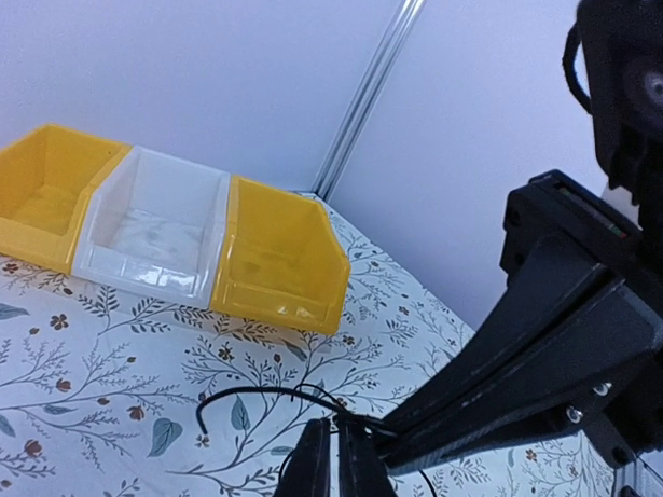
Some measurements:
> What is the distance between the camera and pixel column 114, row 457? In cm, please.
17.5 centimeters
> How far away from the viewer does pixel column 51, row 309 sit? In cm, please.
23.5 centimeters
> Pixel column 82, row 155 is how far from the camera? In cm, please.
34.6 centimeters
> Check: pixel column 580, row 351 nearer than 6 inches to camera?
Yes
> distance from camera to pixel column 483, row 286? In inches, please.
21.6 inches
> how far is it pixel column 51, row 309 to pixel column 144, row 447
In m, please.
0.139 meters
